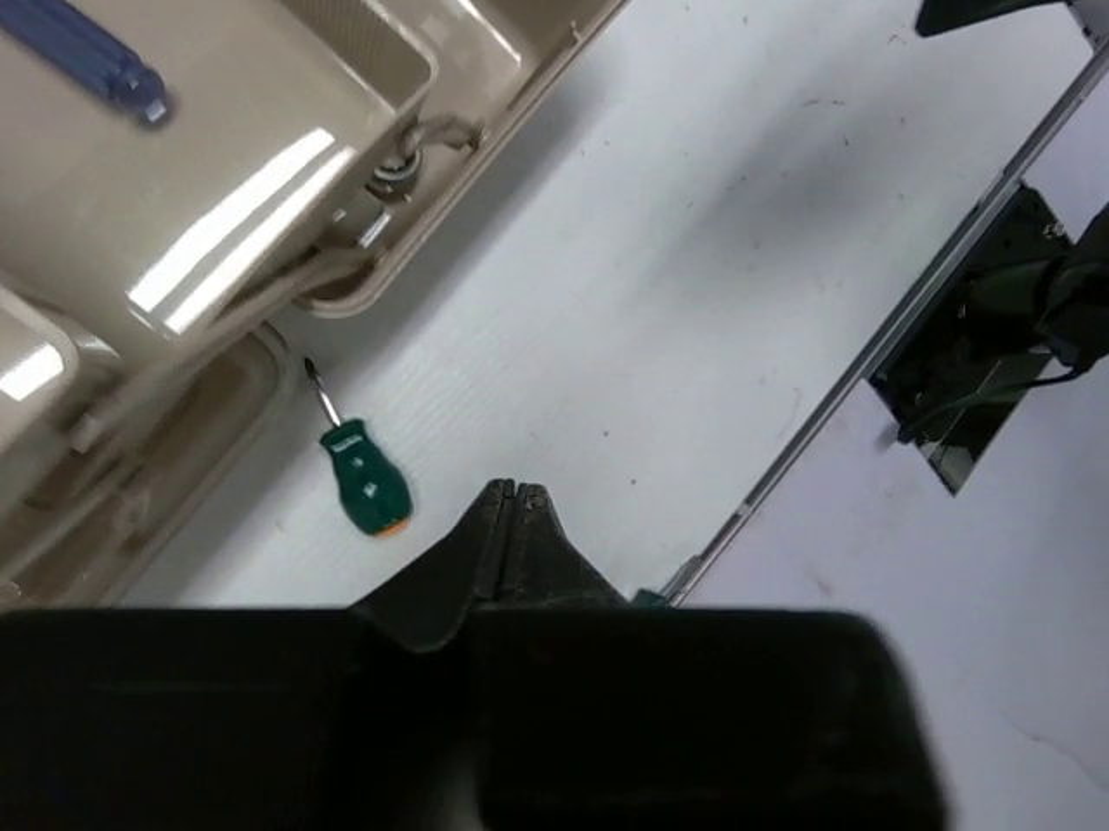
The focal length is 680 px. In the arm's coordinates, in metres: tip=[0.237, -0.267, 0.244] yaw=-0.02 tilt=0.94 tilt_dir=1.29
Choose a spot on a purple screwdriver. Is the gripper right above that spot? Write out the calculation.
Purple screwdriver: at (87, 49)
Where the gripper would land: (391, 455)
Error right in the image ≈ -0.107 m
Error up in the image ≈ 0.128 m
Image right, in the arm's axes = (cos(yaw), sin(yaw)) = (cos(-0.02), sin(-0.02)) = (1.000, -0.020)
Image up, in the arm's axes = (-sin(yaw), cos(yaw)) = (0.020, 1.000)
Move = error right × image right + error up × image up = -0.107 × (1.000, -0.020) + 0.128 × (0.020, 1.000) = (-0.104, 0.130) m
New position = tip + move = (0.237, -0.267) + (-0.104, 0.130) = (0.133, -0.137) m
Length of the move = √((-0.104)² + 0.130²) = 0.166 m
Lined up (within 0.02 m)? 0.166 ≥ 0.02, so no
